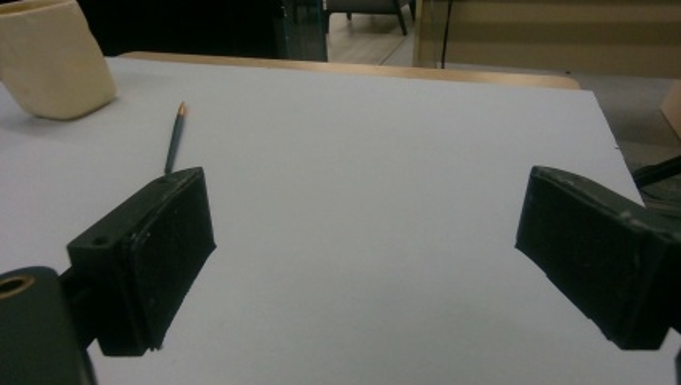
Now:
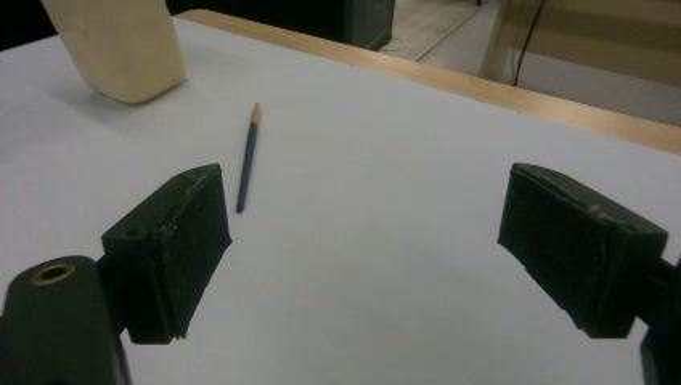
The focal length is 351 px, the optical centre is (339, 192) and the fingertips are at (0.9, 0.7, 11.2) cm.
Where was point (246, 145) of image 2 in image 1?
[172, 137]
